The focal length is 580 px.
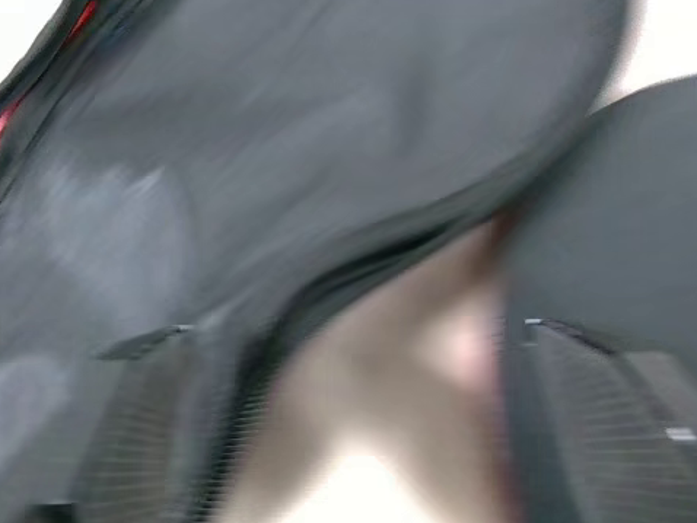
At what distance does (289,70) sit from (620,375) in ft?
0.432

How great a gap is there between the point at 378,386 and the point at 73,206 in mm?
104

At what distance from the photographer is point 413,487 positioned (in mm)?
150

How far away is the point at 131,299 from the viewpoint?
0.153 m

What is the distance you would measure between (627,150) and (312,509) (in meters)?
0.126

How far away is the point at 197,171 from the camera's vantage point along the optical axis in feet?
0.543

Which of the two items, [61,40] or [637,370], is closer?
[637,370]

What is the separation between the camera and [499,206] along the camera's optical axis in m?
0.155

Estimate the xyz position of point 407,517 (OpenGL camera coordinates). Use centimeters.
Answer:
(1.5, -6.7, -14.7)

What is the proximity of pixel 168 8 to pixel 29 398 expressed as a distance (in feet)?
0.451

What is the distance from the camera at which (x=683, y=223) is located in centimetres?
15.0

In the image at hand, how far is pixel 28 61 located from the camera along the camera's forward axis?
0.196 metres

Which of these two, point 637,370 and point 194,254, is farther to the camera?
point 194,254

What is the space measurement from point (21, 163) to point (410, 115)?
0.396 ft

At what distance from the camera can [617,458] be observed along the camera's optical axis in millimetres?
82

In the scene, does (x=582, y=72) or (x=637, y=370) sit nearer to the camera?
(x=637, y=370)

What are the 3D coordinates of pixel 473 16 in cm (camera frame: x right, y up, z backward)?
(3.7, 7.3, -17.8)

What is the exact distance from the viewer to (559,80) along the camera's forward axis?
0.167m

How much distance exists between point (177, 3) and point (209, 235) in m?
0.096

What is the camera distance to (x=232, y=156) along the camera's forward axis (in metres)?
0.166

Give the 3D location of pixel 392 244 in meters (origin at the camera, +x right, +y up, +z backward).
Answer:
(0.011, 0.004, -0.148)
